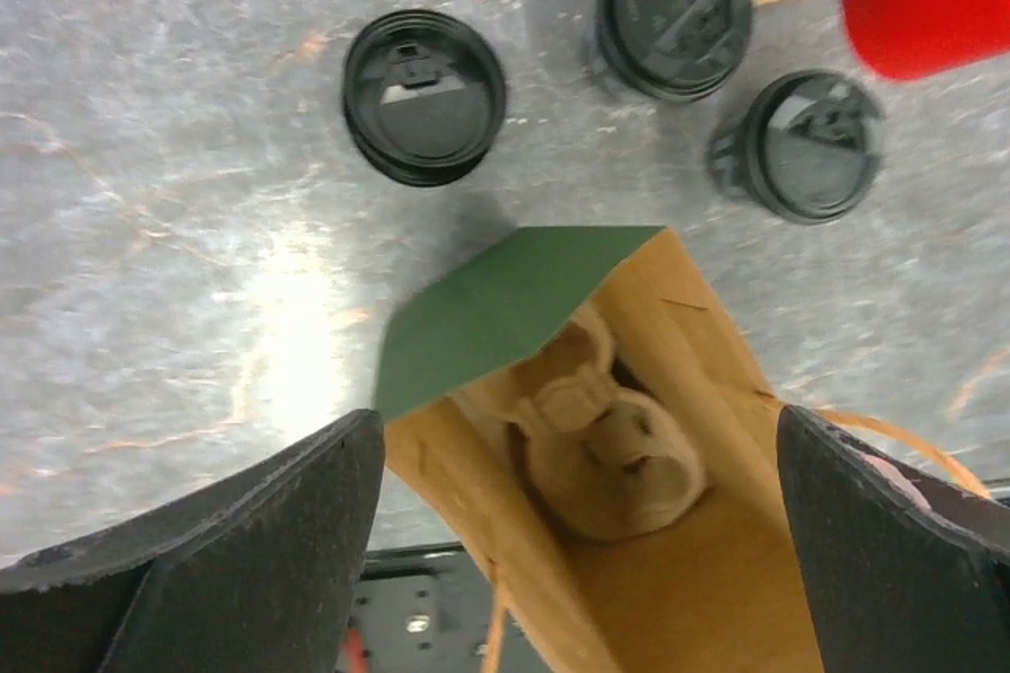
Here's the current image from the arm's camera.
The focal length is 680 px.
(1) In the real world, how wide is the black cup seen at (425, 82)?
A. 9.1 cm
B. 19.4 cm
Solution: A
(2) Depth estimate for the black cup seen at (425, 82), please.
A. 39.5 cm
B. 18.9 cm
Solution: A
